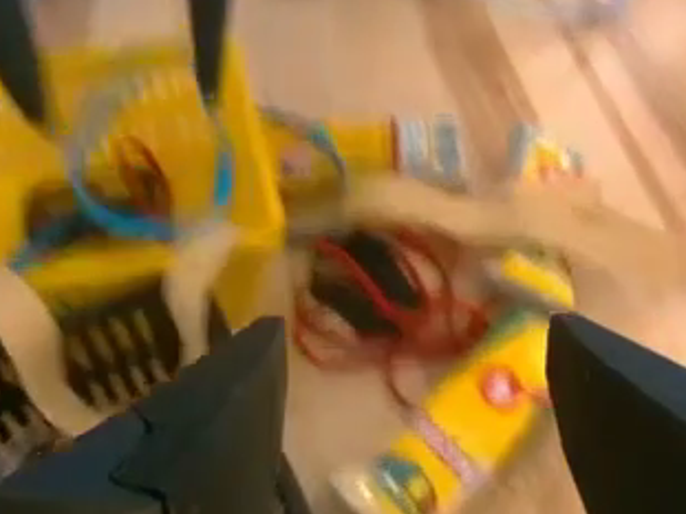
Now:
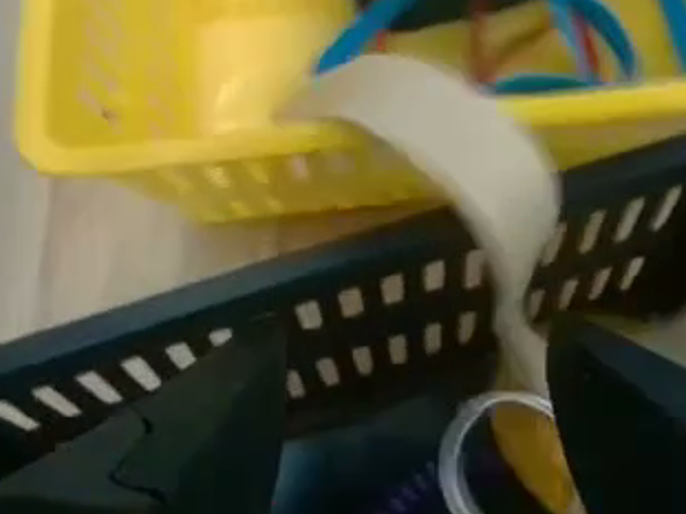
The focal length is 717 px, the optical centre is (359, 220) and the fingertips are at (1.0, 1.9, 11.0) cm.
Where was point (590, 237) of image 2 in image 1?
[104, 348]
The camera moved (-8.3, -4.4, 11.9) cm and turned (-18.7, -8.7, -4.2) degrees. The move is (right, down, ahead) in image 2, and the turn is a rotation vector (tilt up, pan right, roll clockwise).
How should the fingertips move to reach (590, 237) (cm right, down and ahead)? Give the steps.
In image 1: (104, 348)
Lens distortion: small
With the camera's turn undone = (104, 348) rotated by (18.7, 8.7, 4.2) degrees = (222, 97)
Parallax in x = 222 - 590 = -368 px
Pixels from centre = 222 - 359 = -137 px
Depth = (focal length × move right - pixels from centre × move ahead) / parallax = (717 × (-8.3) - (-137) × 11.9) / (-368) = (-5951.1 - (-1630.3)) / (-368) = -4320.8 / (-368) = 11.7 cm
Right of the camera = (x - centre x) × depth / focal length = (590 - 359) × 11.7 / 717 = 3.8 cm
Down from the camera = (y - centre y) × depth / focal length = (237 - 220) × 11.7 / 717 = 0.3 cm
From the fingertips = (right, down, depth) - fingertips = (3.8, 0.3, 11.7) - (1.0, 1.9, 11.0) = (2.8, -1.6, 0.7) cm
Would closing now pinch that exact spot? maybe
